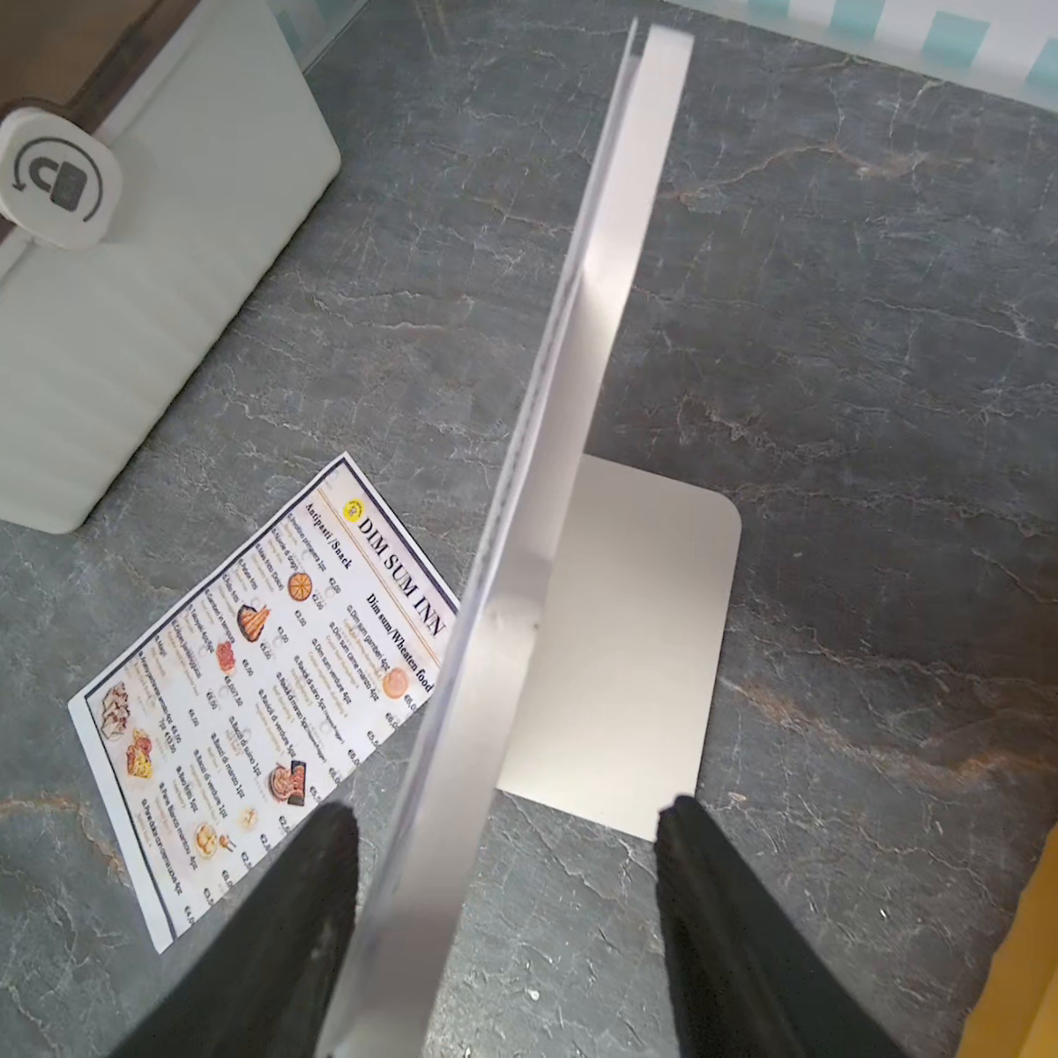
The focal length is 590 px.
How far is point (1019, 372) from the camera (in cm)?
28.0
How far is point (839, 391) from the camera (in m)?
0.297
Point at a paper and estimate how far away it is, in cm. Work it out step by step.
Location: (264, 689)
Endpoints: (114, 827), (419, 550)
Size in pixels = √((419 - 114)² + (827 - 550)²) = 412 px
True size ≈ 21.0 cm
Distance from the camera = focal length · true size / size in pixels = 590 · 21.0 / 412 = 30.1 cm
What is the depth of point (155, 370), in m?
0.369
